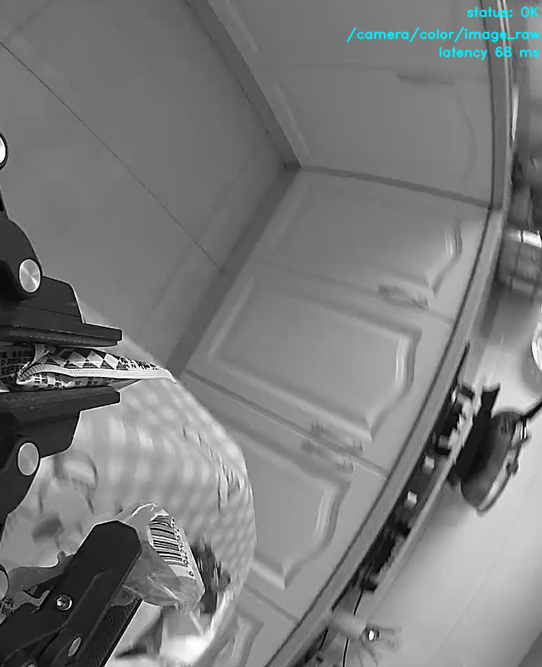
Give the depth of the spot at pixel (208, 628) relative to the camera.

approximately 12.2 inches

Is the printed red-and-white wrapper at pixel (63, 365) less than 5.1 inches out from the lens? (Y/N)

Y

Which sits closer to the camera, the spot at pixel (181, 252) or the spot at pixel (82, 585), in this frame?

the spot at pixel (82, 585)

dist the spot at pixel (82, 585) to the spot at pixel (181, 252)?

approximately 43.9 inches

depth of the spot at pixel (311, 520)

approximately 34.8 inches

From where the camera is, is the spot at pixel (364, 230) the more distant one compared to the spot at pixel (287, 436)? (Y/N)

Y

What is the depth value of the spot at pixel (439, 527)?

approximately 48.5 inches

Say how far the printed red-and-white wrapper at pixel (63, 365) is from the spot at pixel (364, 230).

approximately 46.2 inches

